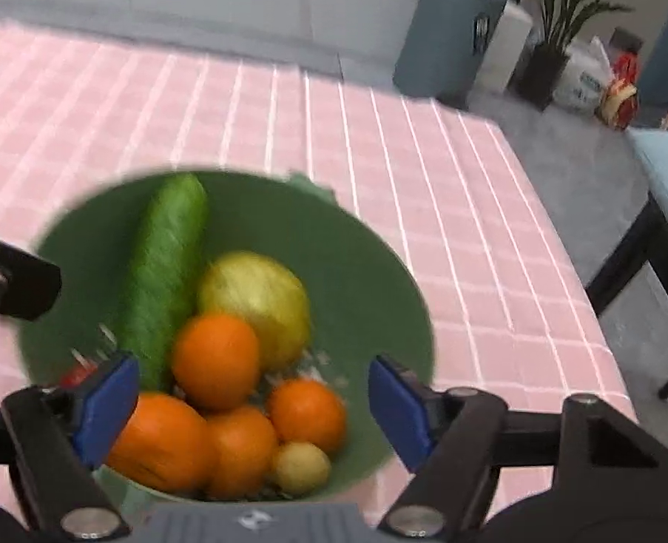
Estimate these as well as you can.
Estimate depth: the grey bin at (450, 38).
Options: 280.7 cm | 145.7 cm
145.7 cm
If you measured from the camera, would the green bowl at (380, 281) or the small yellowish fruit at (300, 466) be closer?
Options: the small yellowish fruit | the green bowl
the small yellowish fruit
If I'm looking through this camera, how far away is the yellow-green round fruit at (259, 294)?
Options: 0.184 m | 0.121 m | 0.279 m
0.279 m
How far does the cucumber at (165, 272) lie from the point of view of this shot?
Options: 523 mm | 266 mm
266 mm
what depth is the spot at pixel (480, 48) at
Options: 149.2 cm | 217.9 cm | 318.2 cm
149.2 cm
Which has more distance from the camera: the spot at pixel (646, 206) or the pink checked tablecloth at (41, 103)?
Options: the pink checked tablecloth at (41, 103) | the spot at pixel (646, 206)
the spot at pixel (646, 206)
